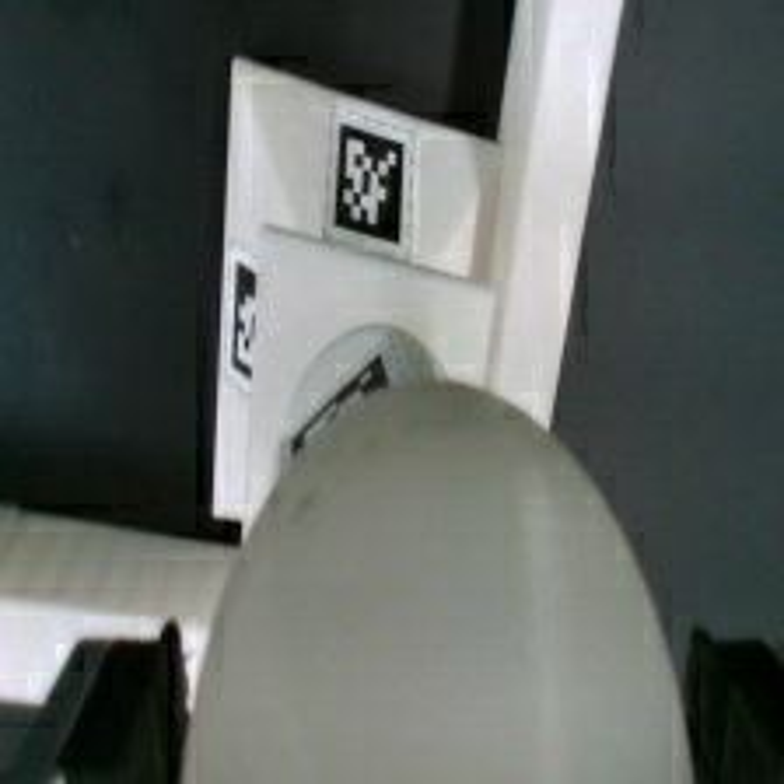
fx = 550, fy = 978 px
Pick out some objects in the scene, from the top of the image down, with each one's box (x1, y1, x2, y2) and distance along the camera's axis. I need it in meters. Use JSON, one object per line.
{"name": "white rectangular bar", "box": [486, 0, 623, 427], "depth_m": 0.154}
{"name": "white rectangular bar", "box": [0, 508, 234, 707], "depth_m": 0.175}

